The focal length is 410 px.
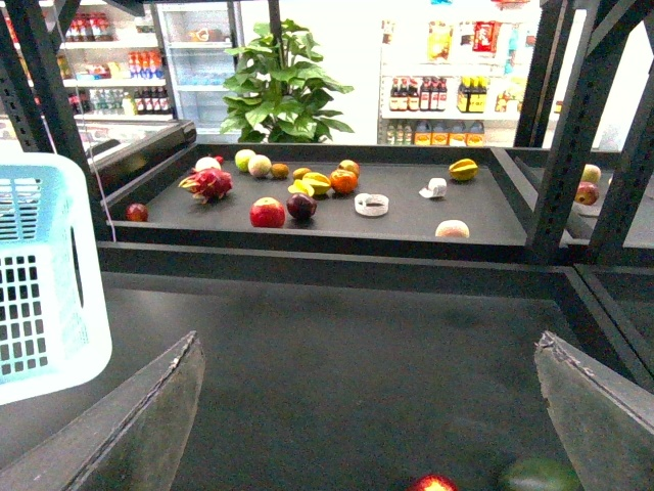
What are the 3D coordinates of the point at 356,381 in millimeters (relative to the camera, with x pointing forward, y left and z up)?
(652, -46, -209)

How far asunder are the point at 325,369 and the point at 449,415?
20.3 centimetres

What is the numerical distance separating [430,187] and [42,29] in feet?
3.313

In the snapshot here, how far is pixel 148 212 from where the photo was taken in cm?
122.0

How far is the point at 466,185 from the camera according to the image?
130.6cm

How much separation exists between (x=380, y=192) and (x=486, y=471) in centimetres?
89.1

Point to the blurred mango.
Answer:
(541,476)

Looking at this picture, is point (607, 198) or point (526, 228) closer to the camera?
point (607, 198)

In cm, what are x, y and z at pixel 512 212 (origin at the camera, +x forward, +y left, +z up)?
(112.7, -51.5, 10.6)

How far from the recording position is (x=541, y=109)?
1.679 metres

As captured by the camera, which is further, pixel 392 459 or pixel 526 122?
pixel 526 122

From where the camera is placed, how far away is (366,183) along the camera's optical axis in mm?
1351

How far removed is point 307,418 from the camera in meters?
0.596

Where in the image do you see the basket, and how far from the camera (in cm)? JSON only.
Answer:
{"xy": [41, 277], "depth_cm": 54.1}

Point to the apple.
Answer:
(434, 483)

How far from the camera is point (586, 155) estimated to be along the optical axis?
2.332 ft

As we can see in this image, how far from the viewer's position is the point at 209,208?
122.3 cm

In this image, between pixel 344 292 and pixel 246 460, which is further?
pixel 344 292

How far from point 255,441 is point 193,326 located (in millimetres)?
284

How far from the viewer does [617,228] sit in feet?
2.543
